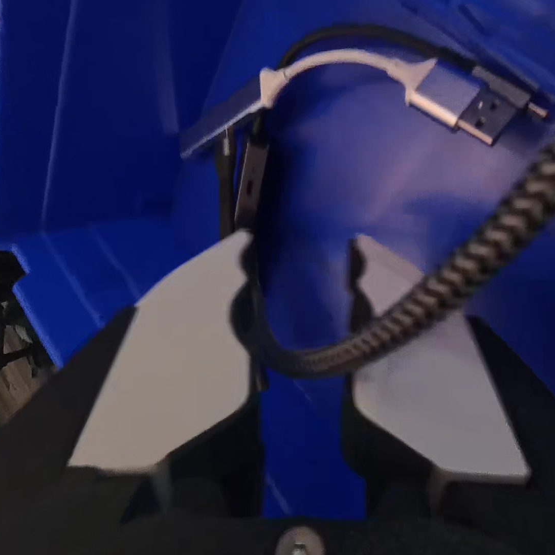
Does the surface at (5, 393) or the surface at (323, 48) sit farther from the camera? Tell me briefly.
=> Looks like the surface at (5, 393).
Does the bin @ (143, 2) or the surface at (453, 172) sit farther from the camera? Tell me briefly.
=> Looks like the bin @ (143, 2).
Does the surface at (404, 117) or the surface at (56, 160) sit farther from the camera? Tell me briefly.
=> Looks like the surface at (56, 160).
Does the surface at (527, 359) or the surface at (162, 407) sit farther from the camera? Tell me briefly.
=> Looks like the surface at (527, 359).
